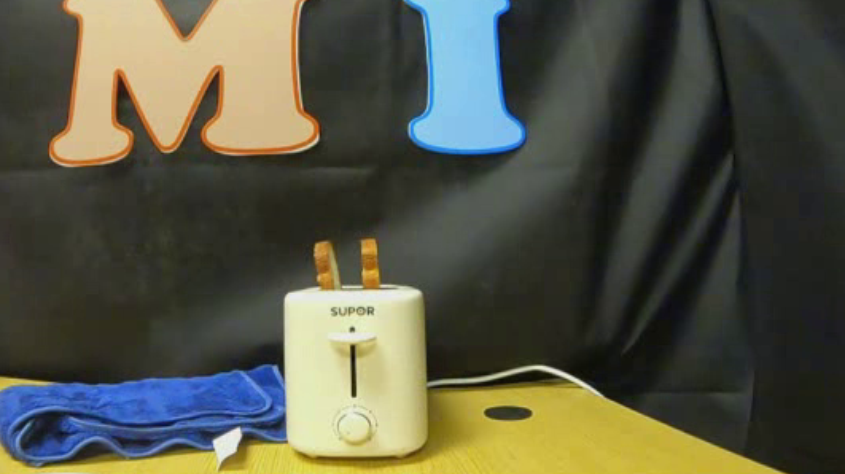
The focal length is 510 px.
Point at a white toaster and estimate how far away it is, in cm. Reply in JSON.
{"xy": [355, 377], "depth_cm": 48.0}
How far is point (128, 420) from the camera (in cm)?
50.1
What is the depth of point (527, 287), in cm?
78.6
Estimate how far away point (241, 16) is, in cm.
69.8
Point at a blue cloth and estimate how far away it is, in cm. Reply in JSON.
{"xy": [144, 417], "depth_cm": 52.4}
